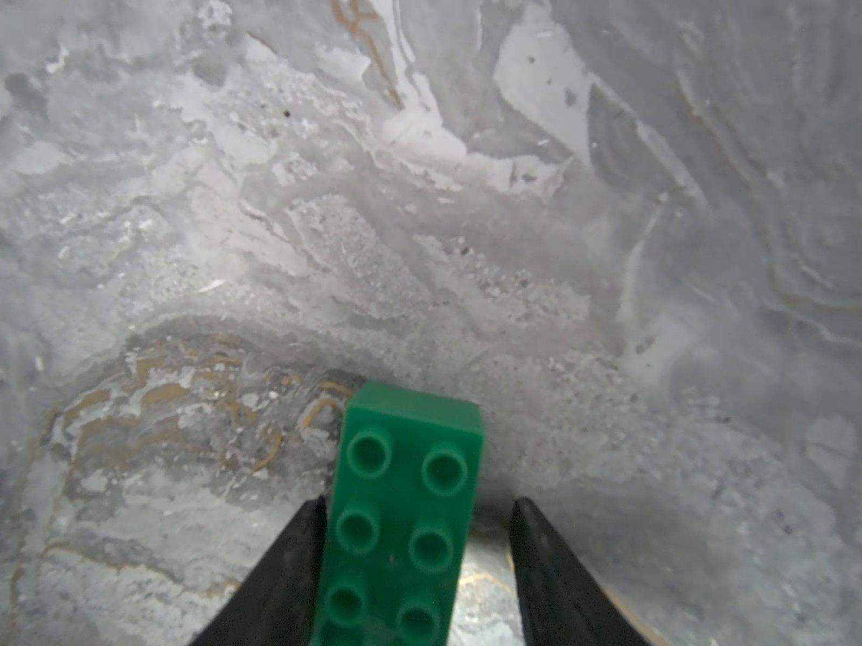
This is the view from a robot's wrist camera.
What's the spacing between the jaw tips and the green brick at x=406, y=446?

~3.0 cm.

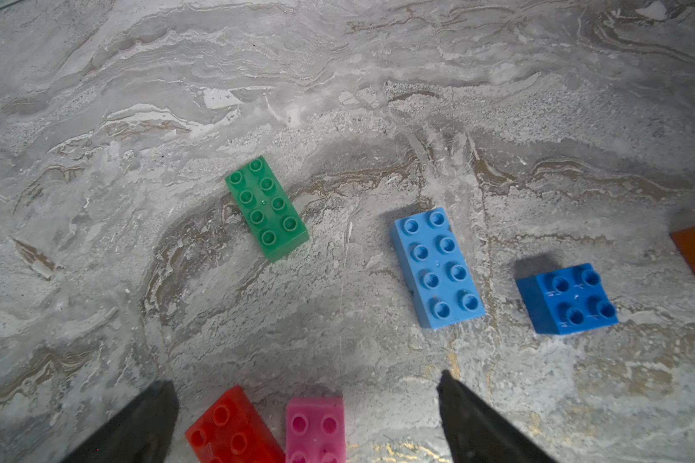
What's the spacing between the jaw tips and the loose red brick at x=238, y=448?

~8.6 cm.

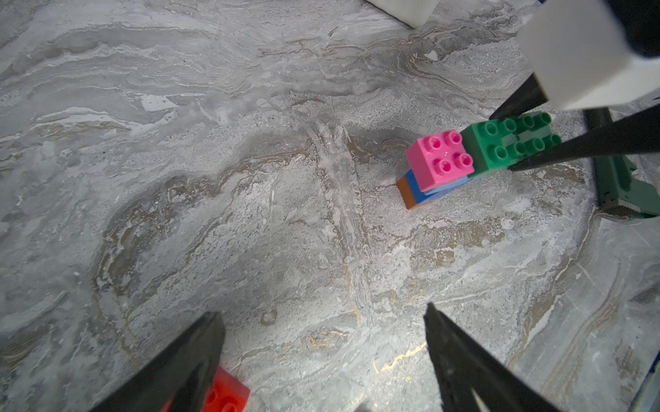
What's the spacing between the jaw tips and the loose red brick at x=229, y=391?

~12.3 cm.

